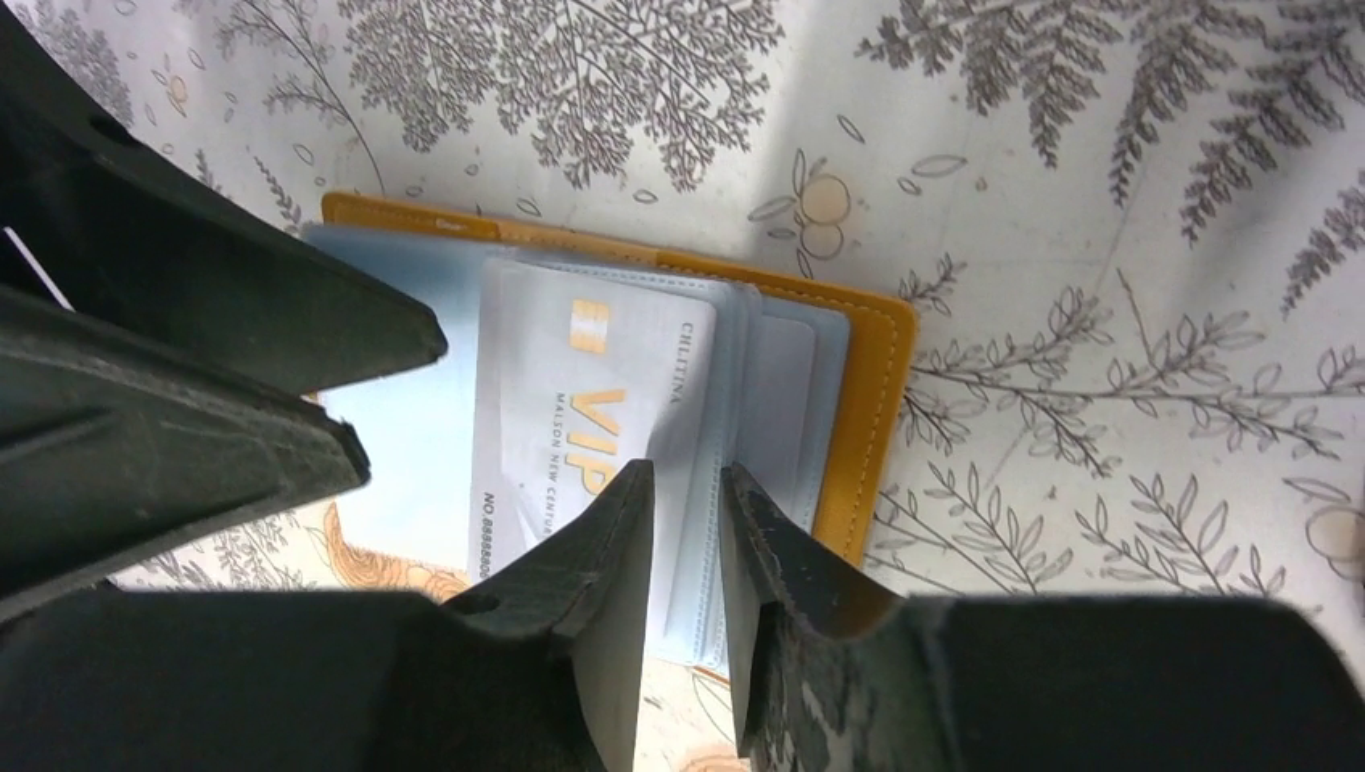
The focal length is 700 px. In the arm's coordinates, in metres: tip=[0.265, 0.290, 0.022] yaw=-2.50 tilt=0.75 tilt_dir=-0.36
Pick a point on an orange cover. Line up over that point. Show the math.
Orange cover: pixel (879, 314)
Where the gripper would land: (689, 476)
Error right in the picture ≈ 0.036 m
Error up in the picture ≈ 0.036 m
Picture right, in the arm's axes = (cos(yaw), sin(yaw)) = (cos(-2.50), sin(-2.50)) = (-0.801, -0.598)
Picture up, in the arm's axes = (-sin(yaw), cos(yaw)) = (0.598, -0.801)
Move = error right × picture right + error up × picture up = 0.036 × (-0.801, -0.598) + 0.036 × (0.598, -0.801) = (-0.007, -0.050) m
New position = tip + move = (0.265, 0.290) + (-0.007, -0.050) = (0.258, 0.240) m
Distance to move = √((-0.007)² + (-0.050)²) = 0.050 m
Lined up to begin with (within 0.02 m)? 0.050 ≥ 0.02, so no
